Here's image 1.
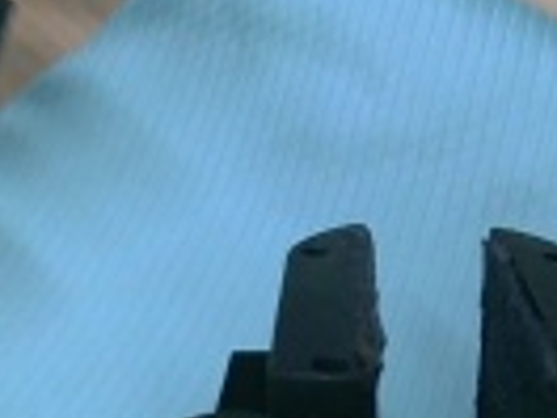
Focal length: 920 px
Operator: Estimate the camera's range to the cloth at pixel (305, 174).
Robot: 165 millimeters
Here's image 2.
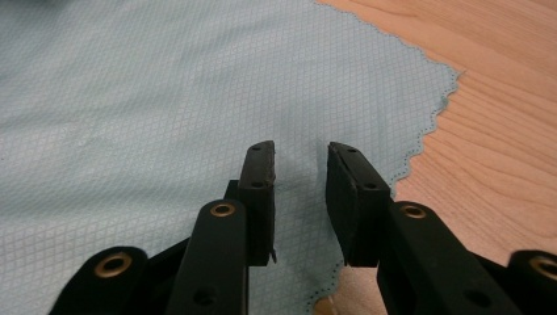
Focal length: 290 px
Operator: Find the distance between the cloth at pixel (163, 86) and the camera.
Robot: 133 millimeters
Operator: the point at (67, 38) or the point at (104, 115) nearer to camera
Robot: the point at (104, 115)
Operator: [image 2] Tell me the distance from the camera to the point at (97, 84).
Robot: 133 millimeters
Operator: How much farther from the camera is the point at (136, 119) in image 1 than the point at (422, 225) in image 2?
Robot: 119 millimeters
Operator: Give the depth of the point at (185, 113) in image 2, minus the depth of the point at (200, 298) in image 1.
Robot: -23 millimeters
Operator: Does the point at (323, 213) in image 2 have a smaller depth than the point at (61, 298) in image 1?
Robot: yes
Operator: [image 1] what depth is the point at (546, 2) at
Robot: 184 millimeters
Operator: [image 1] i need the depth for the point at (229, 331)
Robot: 142 millimeters
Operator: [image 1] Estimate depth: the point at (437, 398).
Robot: 120 millimeters
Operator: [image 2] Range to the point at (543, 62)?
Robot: 145 millimeters
